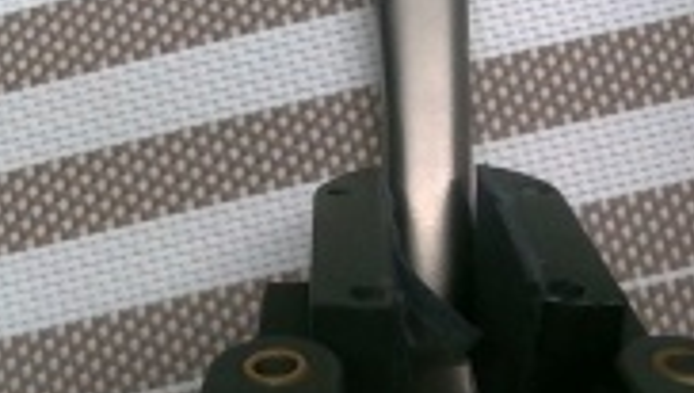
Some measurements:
Tell me the distance between the camera and pixel (x=276, y=326). Answer in a sentence. Answer: It's roughly 82 millimetres from the lens.
What depth does the camera see pixel (x=440, y=5) at? Answer in a sentence. Answer: It's 96 millimetres away.
Report the point-to-point distance between pixel (x=444, y=20) and pixel (x=257, y=207). Tell me briefly. Answer: About 37 millimetres.
Out of pixel (x=192, y=1) and pixel (x=509, y=360), which one is the farther away? Tell me briefly. Answer: Looks like pixel (x=192, y=1).
How far is pixel (x=509, y=360) located from pixel (x=192, y=1)? Tell me briefly. Answer: Close to 70 millimetres.
